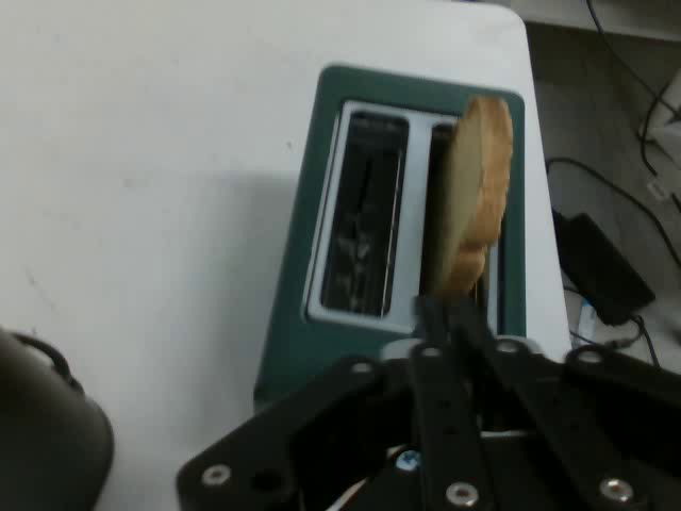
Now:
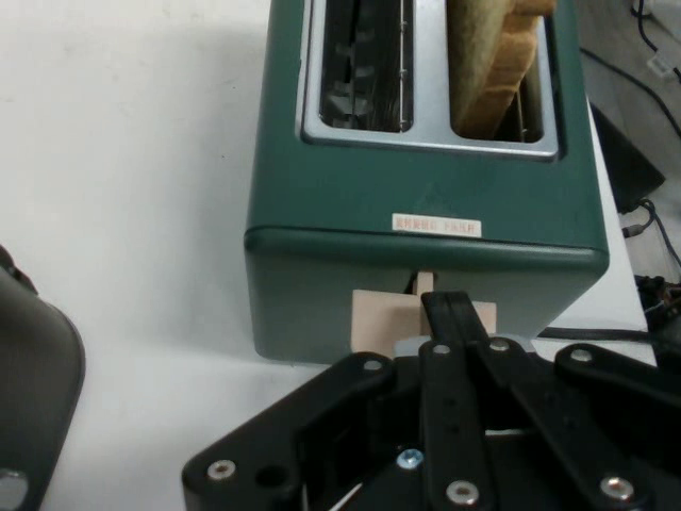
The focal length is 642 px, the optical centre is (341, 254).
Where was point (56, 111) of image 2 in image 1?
[116, 235]
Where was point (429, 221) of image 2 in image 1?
hidden
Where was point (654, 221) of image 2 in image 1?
[643, 337]
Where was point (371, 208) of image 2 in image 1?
hidden
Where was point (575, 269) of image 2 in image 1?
hidden
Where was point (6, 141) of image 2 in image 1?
[72, 258]
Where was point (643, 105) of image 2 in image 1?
[641, 226]
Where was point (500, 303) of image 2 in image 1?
hidden
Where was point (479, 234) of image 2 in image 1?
hidden
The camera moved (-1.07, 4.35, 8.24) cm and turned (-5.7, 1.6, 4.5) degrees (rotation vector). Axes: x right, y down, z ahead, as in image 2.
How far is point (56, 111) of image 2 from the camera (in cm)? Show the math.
In image 1: (116, 235)
Lens distortion: small
Corrected for the turn = (116, 235) rotated by (5.7, -1.6, -4.5) degrees = (91, 189)
Parallax in y = 189 − 111 = 78 px
Pixels from centre = 189 − 254 = -65 px
Depth = (focal length × move down − pixels from centre × move ahead) ÷ parallax = (642 × 4.35 − (-65) × 8.24) ÷ 78 = (2792.7 − (-535.6)) ÷ 78 = 3328.3 ÷ 78 = 42.7 cm
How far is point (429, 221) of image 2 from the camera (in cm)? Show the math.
In image 1: hidden, so can't triangulate
Depth by eye ≈ 22.3 cm
